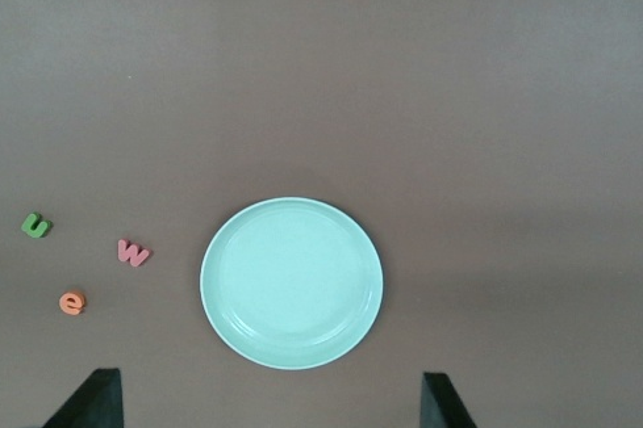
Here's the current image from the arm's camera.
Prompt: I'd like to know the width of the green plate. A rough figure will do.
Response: 200 mm

